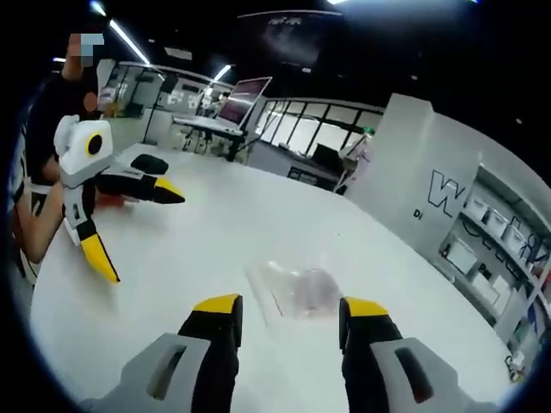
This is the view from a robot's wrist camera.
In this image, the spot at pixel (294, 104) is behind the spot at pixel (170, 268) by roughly 470.0 cm.
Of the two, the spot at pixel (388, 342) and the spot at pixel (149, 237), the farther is the spot at pixel (149, 237).
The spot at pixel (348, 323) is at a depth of 7.6 cm.
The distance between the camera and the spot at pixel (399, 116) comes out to 224.2 cm.
